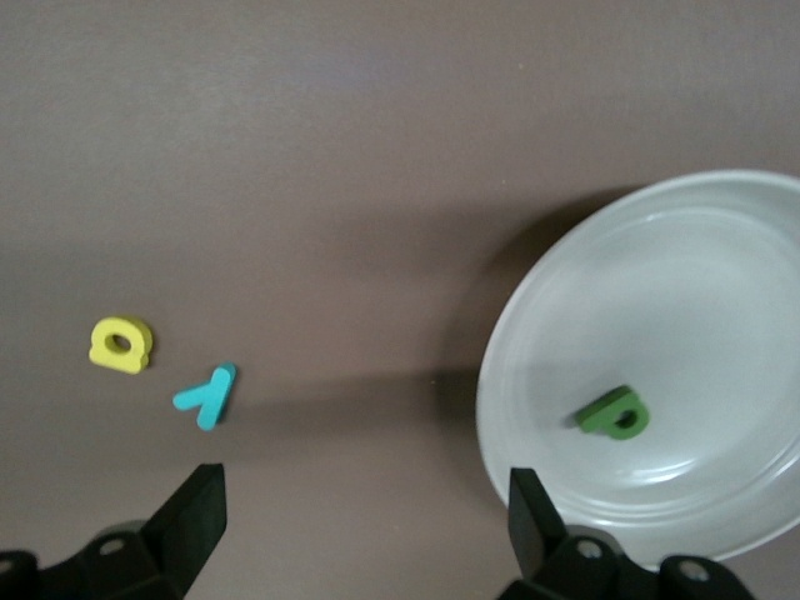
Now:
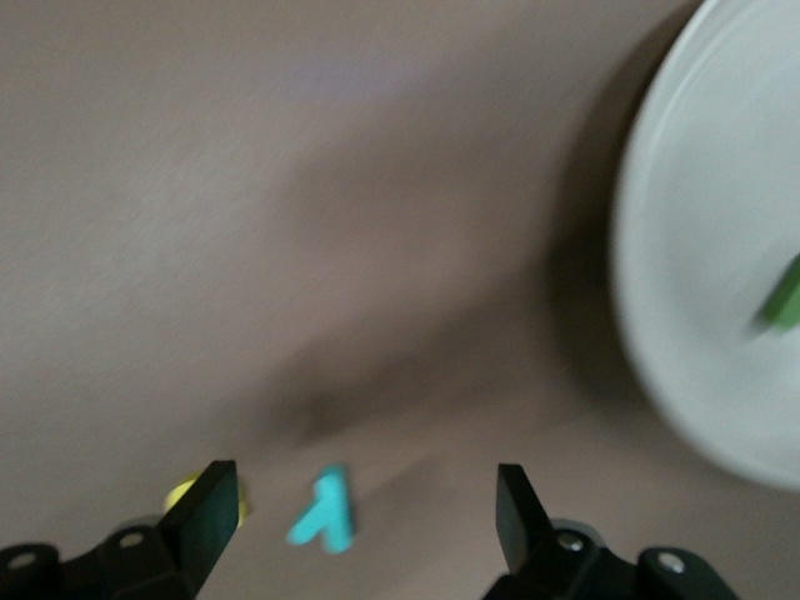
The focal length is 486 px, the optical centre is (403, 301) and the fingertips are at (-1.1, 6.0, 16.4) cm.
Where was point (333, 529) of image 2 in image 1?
[207, 410]
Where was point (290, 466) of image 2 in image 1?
[200, 348]
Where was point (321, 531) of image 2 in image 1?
[198, 407]
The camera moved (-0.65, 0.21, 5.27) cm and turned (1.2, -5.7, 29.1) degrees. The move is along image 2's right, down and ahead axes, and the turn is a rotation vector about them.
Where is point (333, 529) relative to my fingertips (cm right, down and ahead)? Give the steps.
In image 1: (207, 410)
Lens distortion: small
Corrected for the turn = (207, 410) rotated by (-1.2, 5.7, -29.1) degrees = (336, 485)
Shift in y = 485 - 529 = -44 px
Pixels from centre = 485 - 301 = 184 px
Depth = (focal length × move down - pixels from centre × move ahead) / shift = (486 × 0.21 - 184 × 5.27) / (-44) = (102.06 - 969.68) / (-44) = -867.62 / (-44) = 19.7 cm
Right of the camera = (x - centre x) × depth / focal length = (333 - 403) × 19.7 / 486 = -2.8 cm
Down from the camera = (y - centre y) × depth / focal length = (529 - 301) × 19.7 / 486 = 9.2 cm
From the fingertips = (right, down, depth) - fingertips = (-2.8, 9.2, 19.7) - (-1.1, 6.0, 16.4) = (-1.7, 3.2, 3.3) cm
Between the fingers? no
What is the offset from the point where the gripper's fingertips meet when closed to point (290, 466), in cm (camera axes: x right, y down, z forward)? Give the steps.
In image 1: (200, 348)
Lens distortion: small
Corrected for the turn = (200, 348) rotated by (-1.2, 5.7, -29.1) degrees = (301, 435)
Shift in y = 435 - 466 = -31 px
Pixels from centre = 435 - 301 = 134 px
Depth = (focal length × move down - pixels from centre × move ahead) / shift = (486 × 0.21 - 134 × 5.27) / (-31) = (102.06 - 706.18) / (-31) = -604.12 / (-31) = 19.5 cm
Right of the camera = (x - centre x) × depth / focal length = (290 - 403) × 19.5 / 486 = -4.5 cm
Down from the camera = (y - centre y) × depth / focal length = (466 - 301) × 19.5 / 486 = 6.6 cm
From the fingertips = (right, down, depth) - fingertips = (-4.5, 6.6, 19.5) - (-1.1, 6.0, 16.4) = (-3.4, 0.6, 3.1) cm
Between the fingers? no
